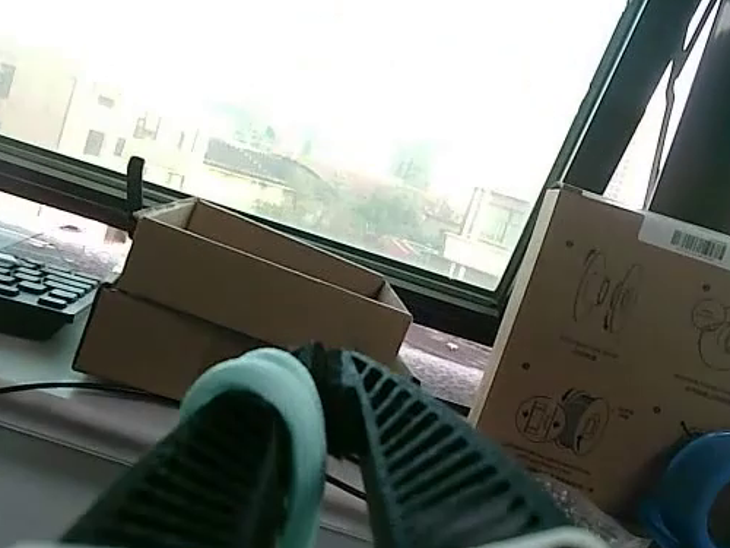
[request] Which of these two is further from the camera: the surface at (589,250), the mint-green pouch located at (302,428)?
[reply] surface at (589,250)
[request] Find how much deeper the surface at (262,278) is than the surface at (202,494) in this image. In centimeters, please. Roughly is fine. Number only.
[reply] 26
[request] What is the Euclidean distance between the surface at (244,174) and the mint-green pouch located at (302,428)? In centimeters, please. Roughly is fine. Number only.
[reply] 62
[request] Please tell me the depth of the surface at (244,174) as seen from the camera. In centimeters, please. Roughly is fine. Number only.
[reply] 70
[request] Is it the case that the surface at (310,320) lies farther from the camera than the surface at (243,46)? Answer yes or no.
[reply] No
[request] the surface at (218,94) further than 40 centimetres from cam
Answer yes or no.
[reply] Yes
